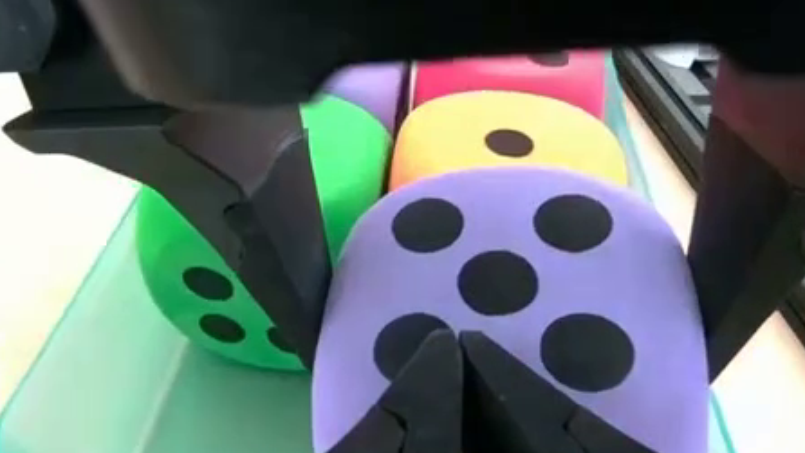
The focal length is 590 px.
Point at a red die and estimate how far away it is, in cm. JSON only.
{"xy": [533, 74], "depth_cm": 19.2}
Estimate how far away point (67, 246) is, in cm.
24.4
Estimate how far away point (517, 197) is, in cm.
12.2
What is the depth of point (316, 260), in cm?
12.4
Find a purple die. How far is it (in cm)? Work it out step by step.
Location: (522, 253)
Endpoints: (328, 305), (701, 324)
Apparent size = √((701 − 328)² + (324 − 305)²) = 373 px
Real size ≈ 7.2 cm
Depth = focal length × real size / apparent size = 590 × 7.2 / 373 = 11.4 cm
